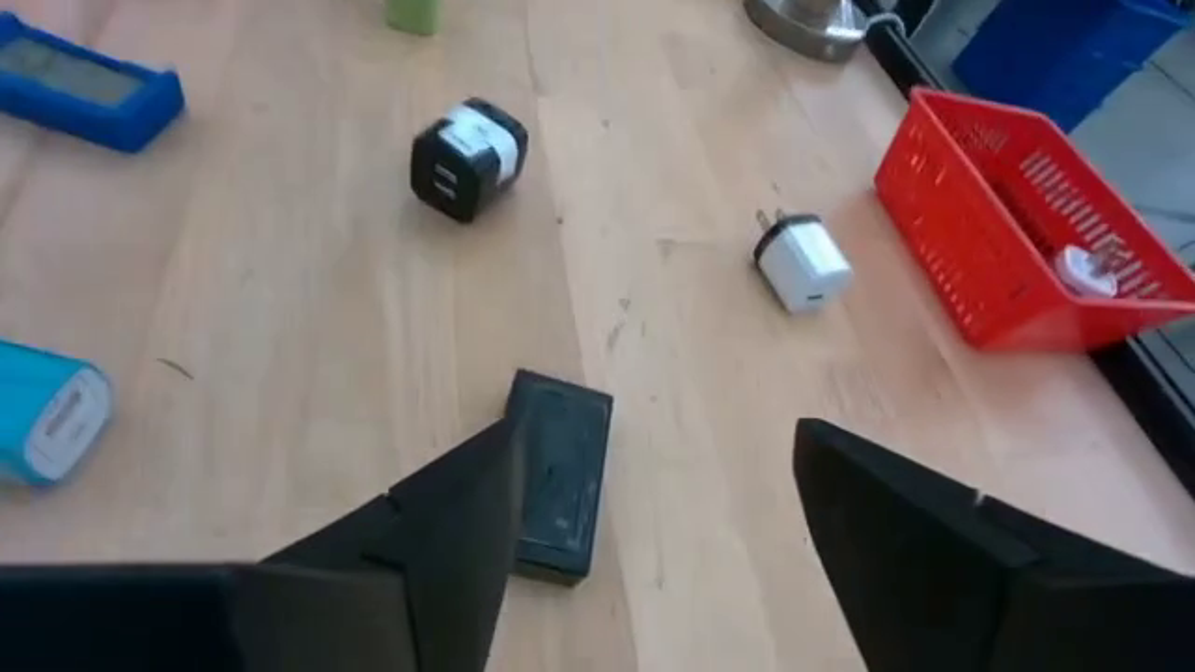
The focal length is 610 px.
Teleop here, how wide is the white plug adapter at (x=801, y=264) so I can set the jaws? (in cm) 3 cm
